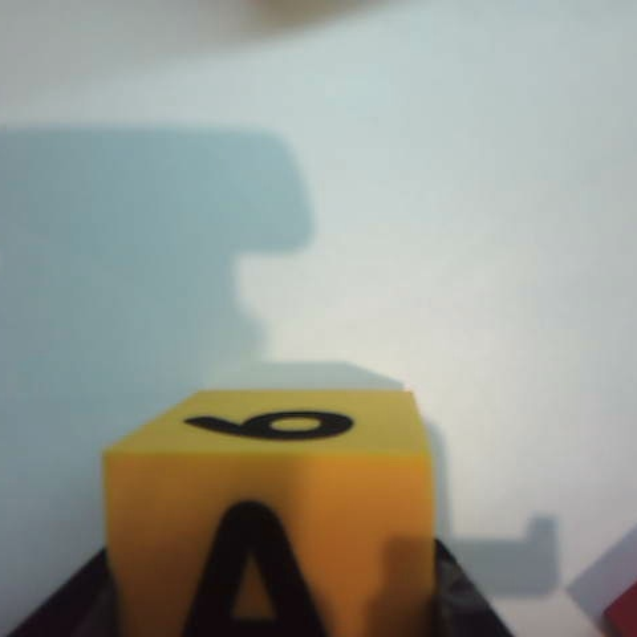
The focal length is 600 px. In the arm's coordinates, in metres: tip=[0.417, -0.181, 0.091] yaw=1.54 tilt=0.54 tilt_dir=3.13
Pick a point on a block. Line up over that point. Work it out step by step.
Block: pixel (274, 511)
Where the gripper would land: (277, 561)
Offset right in the image ≈ 0.000 m
Offset up in the image ≈ 0.009 m
Image right, in the arm's axes = (cos(yaw), sin(yaw)) = (cos(1.54), sin(1.54)) = (0.031, 1.000)
Image up, in the arm's axes = (-sin(yaw), cos(yaw)) = (-1.000, 0.031)
Move = offset right * image right + offset up * image up = 0.000 * (0.031, 1.000) + 0.009 * (-1.000, 0.031) = (-0.009, 0.000) m
New position = tip + move = (0.417, -0.181) + (-0.009, 0.000) = (0.408, -0.181) m
Distance to move = sqrt((-0.009)^2 + 0.000^2) = 0.009 m
Lined up before moving (within 0.02 m)? 0.009 < 0.02, so yes
